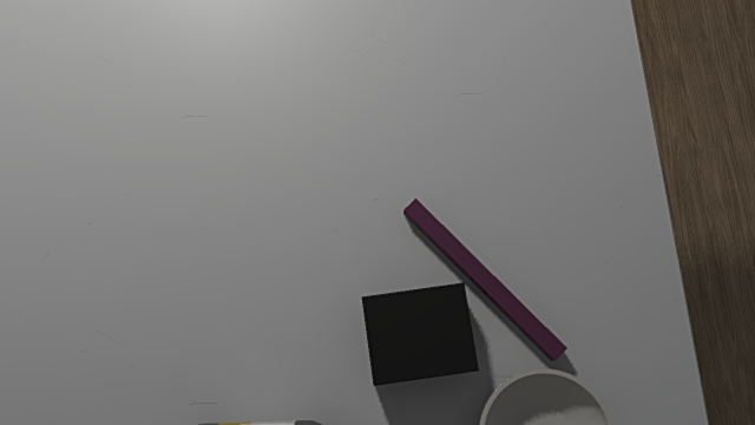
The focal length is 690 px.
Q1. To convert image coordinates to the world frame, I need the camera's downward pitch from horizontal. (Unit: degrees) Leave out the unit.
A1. 77

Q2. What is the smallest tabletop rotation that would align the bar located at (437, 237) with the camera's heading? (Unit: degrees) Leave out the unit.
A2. 42

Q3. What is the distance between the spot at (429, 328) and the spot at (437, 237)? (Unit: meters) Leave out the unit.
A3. 0.073

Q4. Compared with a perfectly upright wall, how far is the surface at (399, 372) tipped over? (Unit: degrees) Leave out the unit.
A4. 90

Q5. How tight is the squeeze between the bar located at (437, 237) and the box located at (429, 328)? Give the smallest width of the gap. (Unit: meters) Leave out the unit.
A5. 0.010

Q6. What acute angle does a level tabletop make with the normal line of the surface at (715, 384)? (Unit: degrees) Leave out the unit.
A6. 90

